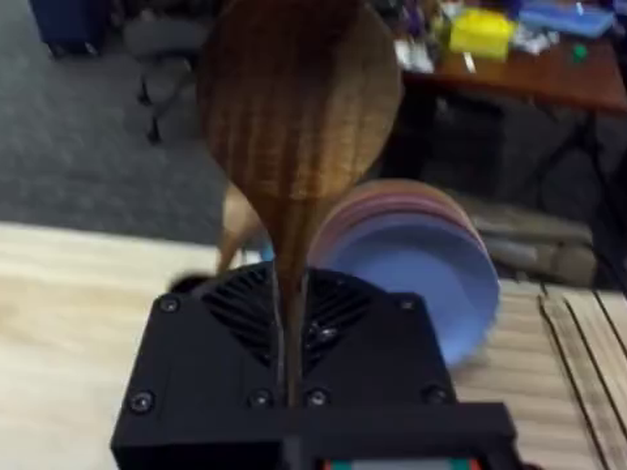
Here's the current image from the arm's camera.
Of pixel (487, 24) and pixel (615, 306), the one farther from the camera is pixel (487, 24).
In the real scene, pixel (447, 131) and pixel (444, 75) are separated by 5.0 feet, point to point.
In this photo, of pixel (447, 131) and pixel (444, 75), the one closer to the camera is pixel (444, 75).
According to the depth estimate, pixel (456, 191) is 8.1 feet from the camera.
